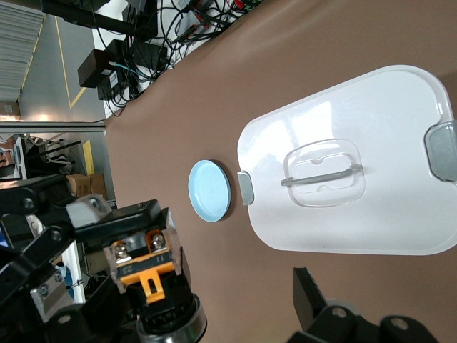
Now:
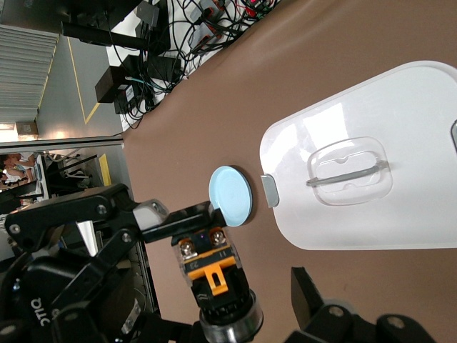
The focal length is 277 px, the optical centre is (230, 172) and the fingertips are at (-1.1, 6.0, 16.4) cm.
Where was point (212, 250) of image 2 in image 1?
[149, 254]
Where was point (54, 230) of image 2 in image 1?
out of view
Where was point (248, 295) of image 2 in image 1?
[190, 302]
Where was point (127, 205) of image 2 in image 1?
[61, 199]
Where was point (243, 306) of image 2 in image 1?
[184, 314]
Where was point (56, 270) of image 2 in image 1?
out of view
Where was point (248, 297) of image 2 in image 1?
[191, 304]
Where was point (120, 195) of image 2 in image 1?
[55, 188]
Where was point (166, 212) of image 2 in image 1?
[107, 210]
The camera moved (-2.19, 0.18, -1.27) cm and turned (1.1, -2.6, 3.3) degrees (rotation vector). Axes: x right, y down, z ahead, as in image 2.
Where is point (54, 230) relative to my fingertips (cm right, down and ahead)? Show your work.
Same point in image 1: out of view, so can't triangulate
Depth ≈ 15.1 cm
Right of the camera = (x - centre x) × depth / focal length = (54 - 230) × 15.1 / 277 = -9.6 cm
Down from the camera = (y - centre y) × depth / focal length = (230 - 172) × 15.1 / 277 = 3.2 cm
From the fingertips = (right, down, depth) - fingertips = (-9.6, 3.2, 15.1) - (-1.1, 6.0, 16.4) = (-8.5, -2.8, -1.3) cm
If I closed now, would that point be between the fingertips? no
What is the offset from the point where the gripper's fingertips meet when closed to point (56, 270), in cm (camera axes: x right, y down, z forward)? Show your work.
Same point in image 1: out of view, so can't triangulate
Depth ≈ 14.6 cm
Right of the camera = (x - centre x) × depth / focal length = (56 - 230) × 14.6 / 277 = -9.2 cm
Down from the camera = (y - centre y) × depth / focal length = (270 - 172) × 14.6 / 277 = 5.2 cm
From the fingertips = (right, down, depth) - fingertips = (-9.2, 5.2, 14.6) - (-1.1, 6.0, 16.4) = (-8.1, -0.8, -1.8) cm
If I closed now, would that point be between the fingertips? no
